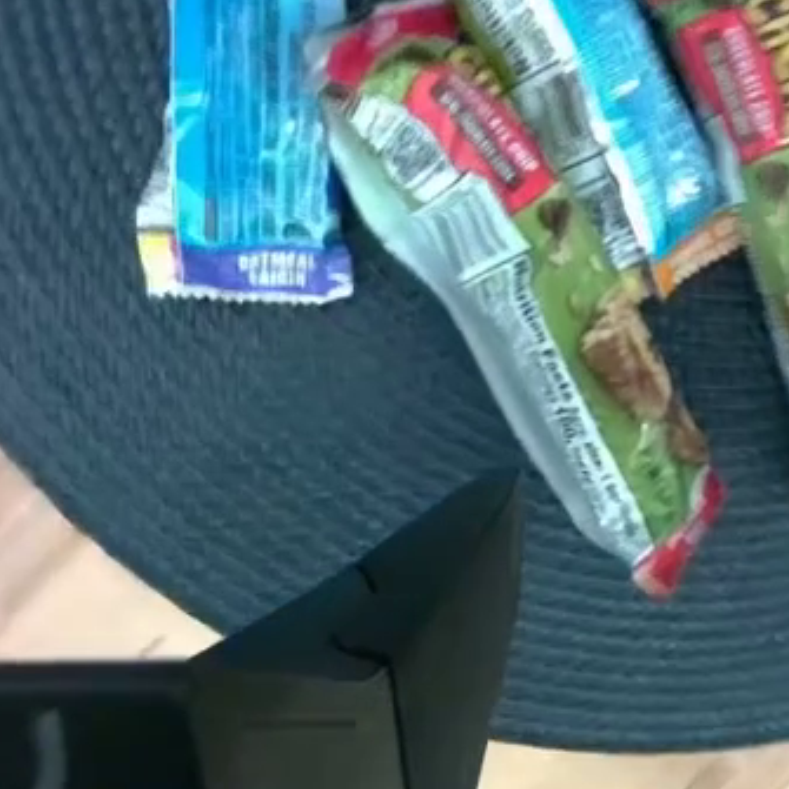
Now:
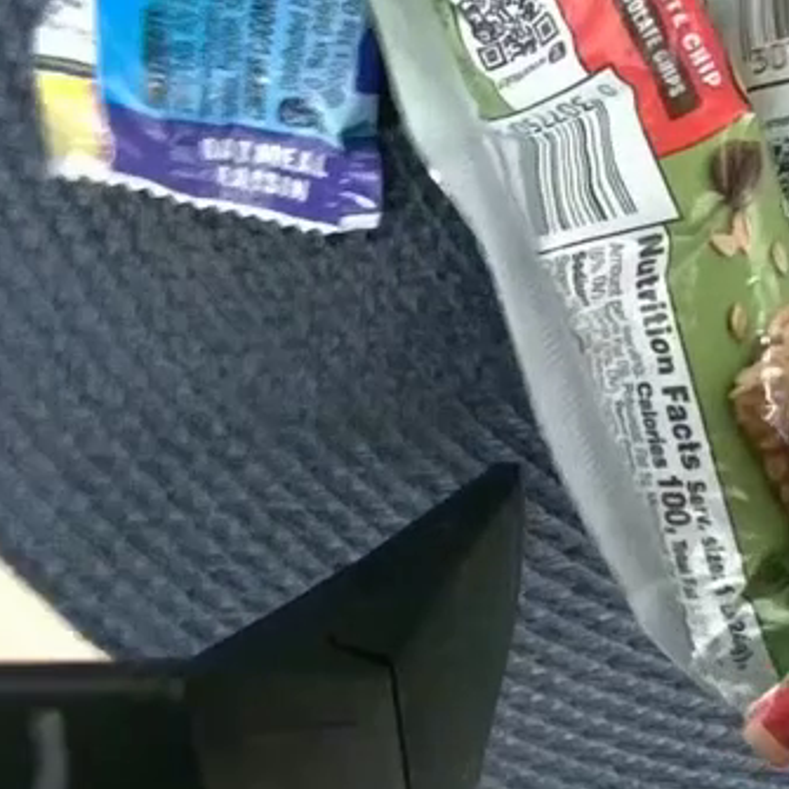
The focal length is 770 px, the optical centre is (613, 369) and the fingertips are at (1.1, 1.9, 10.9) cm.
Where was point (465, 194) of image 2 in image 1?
[409, 256]
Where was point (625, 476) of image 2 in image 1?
[539, 412]
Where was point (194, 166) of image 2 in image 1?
[234, 275]
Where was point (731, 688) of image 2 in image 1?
[625, 550]
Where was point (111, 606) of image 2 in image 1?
[208, 590]
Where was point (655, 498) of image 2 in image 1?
[557, 423]
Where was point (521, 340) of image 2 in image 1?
[468, 336]
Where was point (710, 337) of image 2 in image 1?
[559, 316]
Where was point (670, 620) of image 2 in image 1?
[579, 509]
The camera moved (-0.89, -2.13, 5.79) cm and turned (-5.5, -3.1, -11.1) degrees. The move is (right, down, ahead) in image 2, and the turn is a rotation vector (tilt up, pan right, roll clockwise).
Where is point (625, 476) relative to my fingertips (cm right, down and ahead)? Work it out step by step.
In image 1: (539, 412)
Lens distortion: small
Without the rotation = (539, 412) rotated by (5.5, 3.1, 11.1) degrees = (581, 327)
Parallax in y = 327 - 476 = -149 px
Pixels from centre = 327 - 369 = -42 px
Depth = (focal length * move down - pixels from centre * move ahead) / parallax = (770 * (-2.13) - (-42) * 5.79) / (-149) = (-1640.1 - (-243.18)) / (-149) = -1396.92 / (-149) = 9.4 cm
Right of the camera = (x - centre x) * depth / focal length = (625 - 613) * 9.4 / 770 = 0.1 cm
Down from the camera = (y - centre y) * depth / focal length = (476 - 369) * 9.4 / 770 = 1.3 cm
Offset = (right, down, depth) - fingertips = (0.1, 1.3, 9.4) - (1.1, 1.9, 10.9) = (-1.0, -0.6, -1.5) cm
If I closed now, would that point be between the fingertips? maybe
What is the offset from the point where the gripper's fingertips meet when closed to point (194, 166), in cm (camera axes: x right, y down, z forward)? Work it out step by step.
In image 1: (234, 275)
Lens distortion: small
Without the rotation = (234, 275) rotated by (5.5, 3.1, 11.1) degrees = (309, 135)
Parallax in x = 309 - 194 = 115 px
Pixels from centre = 309 - 613 = -304 px
Depth = (focal length * move right - pixels from centre * move ahead) / parallax = (770 * (-0.89) - (-304) * 5.79) / 115 = (-685.3 - (-1760.16)) / 115 = 1074.86 / 115 = 9.3 cm
Right of the camera = (x - centre x) * depth / focal length = (194 - 613) * 9.3 / 770 = -5.1 cm
Down from the camera = (y - centre y) * depth / focal length = (166 - 369) * 9.3 / 770 = -2.5 cm
Offset = (right, down, depth) - fingertips = (-5.1, -2.5, 9.3) - (1.1, 1.9, 10.9) = (-6.2, -4.4, -1.6) cm
If I closed now, would that point be between the fingertips? no
